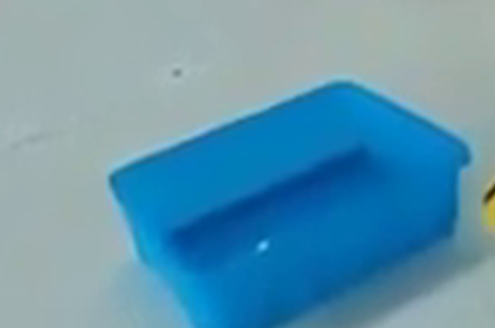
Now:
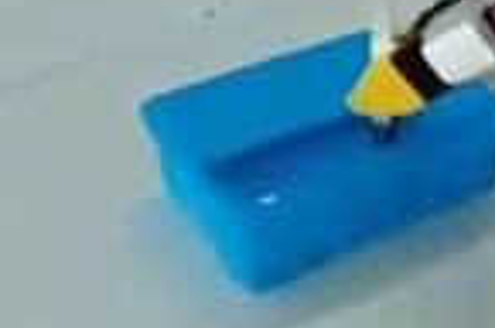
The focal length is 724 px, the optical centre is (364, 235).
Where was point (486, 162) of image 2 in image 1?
[441, 211]
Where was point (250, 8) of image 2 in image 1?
[217, 65]
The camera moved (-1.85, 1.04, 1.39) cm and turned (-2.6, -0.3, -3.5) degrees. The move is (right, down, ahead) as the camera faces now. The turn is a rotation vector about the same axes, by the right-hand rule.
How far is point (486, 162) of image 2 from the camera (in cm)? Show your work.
Same point in image 1: (441, 211)
Lens distortion: small
Corrected for the turn = (441, 211) rotated by (2.6, 0.3, 3.5) degrees = (447, 183)
Shift in x = 447 - 486 = -39 px
Pixels from centre = 447 - 364 = 83 px
Depth = (focal length * move right - pixels from centre * move ahead) / shift = (724 * (-1.85) - 83 * 1.39) / (-39) = (-1339.4 - 115.37) / (-39) = -1454.77 / (-39) = 37.3 cm
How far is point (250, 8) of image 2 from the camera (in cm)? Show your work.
Same point in image 1: (217, 65)
Lens distortion: too large to triangulate
Depth ≈ 60.2 cm
